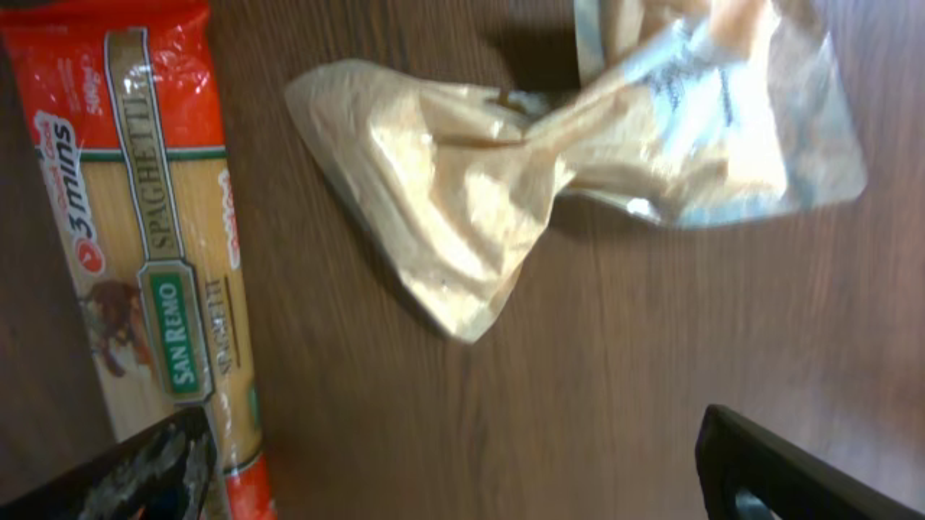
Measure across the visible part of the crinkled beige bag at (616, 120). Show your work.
Physical span: about 19.4 cm
Endpoints: (360, 217), (829, 41)
Span in the image = sqrt((829 - 360)^2 + (217 - 41)^2) = 501 px
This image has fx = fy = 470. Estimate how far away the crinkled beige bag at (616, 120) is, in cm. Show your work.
Depth = focal length * physical span / span in the image = 470 * 19.4 / 501 = 18.2 cm
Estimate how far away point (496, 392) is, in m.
0.273
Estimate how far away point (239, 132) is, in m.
0.236
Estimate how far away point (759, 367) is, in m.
0.257
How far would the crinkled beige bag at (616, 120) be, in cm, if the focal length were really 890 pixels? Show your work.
Depth = focal length * physical span / span in the image = 890 * 19.4 / 501 = 34.5 cm
